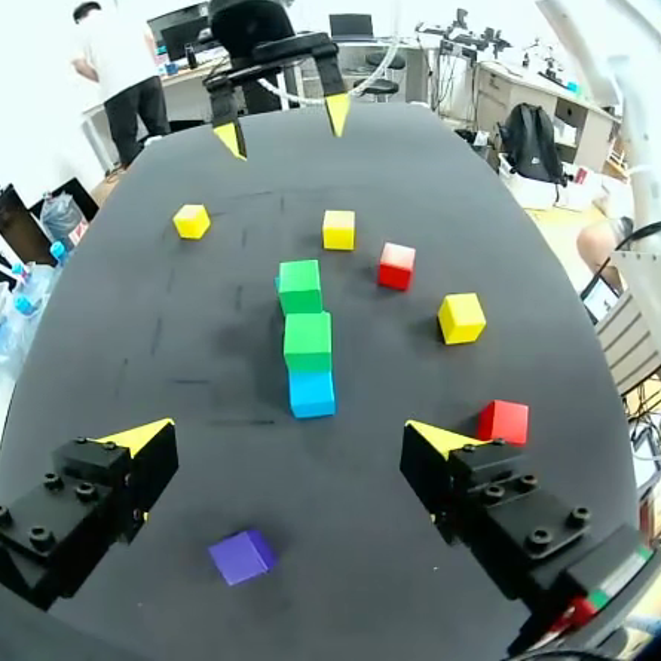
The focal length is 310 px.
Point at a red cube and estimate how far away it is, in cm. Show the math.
Position in the image: (397, 260)
Opposite edges: (392, 288), (400, 245)
Span in pixels = √((400 − 392)² + (288 − 245)²) = 44 px
Real span ≈ 4.0 cm
Distance = focal length × real span / span in pixels = 310 × 4.0 / 44 = 28.2 cm
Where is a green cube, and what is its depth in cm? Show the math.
Position in the image: (308, 337)
Opposite edges: (307, 314), (307, 370)
Span in pixels = 370 − 314 = 56 px
Real span ≈ 3.7 cm
Distance = focal length × real span / span in pixels = 310 × 3.7 / 56 = 20.5 cm
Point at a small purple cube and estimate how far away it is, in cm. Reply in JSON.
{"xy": [241, 556], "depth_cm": 14.7}
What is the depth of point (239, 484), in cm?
20.1
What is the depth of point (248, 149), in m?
0.51
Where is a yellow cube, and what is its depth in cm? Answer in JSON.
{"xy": [459, 315], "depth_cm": 22.1}
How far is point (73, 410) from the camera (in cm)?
25.2
